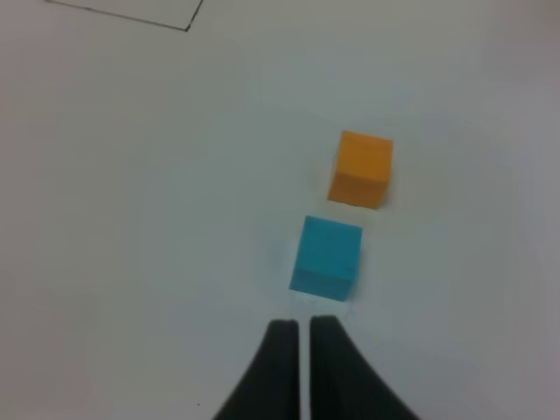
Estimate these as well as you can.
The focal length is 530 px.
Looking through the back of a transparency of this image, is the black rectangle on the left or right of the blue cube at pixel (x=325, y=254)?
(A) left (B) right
B
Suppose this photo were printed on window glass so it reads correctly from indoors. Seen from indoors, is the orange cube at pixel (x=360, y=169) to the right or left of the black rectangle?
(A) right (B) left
A
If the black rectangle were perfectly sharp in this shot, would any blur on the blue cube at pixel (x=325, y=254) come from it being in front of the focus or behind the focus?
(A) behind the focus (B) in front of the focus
B
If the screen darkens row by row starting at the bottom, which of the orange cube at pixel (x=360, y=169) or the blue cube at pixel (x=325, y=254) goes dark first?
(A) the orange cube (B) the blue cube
B
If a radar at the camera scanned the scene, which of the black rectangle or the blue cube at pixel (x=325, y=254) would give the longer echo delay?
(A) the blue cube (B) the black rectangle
B
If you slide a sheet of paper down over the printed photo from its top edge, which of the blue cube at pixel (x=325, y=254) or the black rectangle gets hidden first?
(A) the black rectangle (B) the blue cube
A
